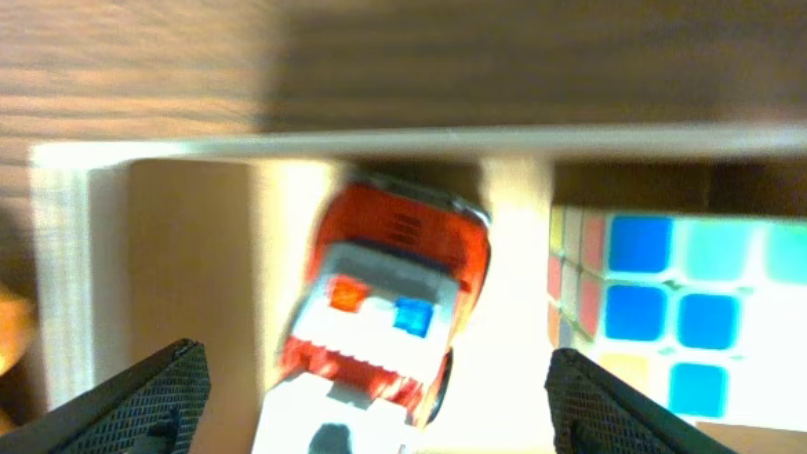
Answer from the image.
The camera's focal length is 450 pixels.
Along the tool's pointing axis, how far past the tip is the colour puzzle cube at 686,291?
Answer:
2.9cm
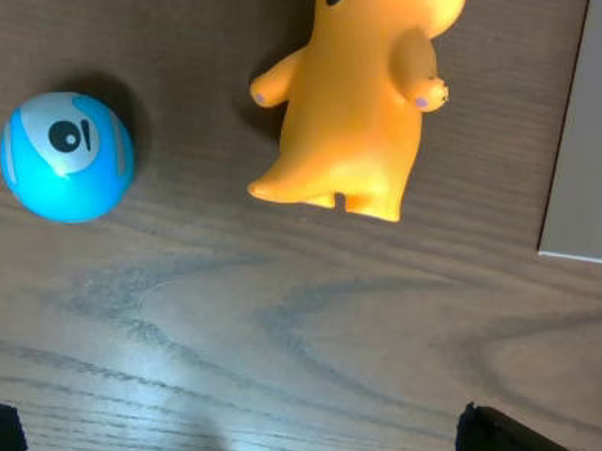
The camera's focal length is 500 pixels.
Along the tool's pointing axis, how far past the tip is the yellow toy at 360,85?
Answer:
14.4cm
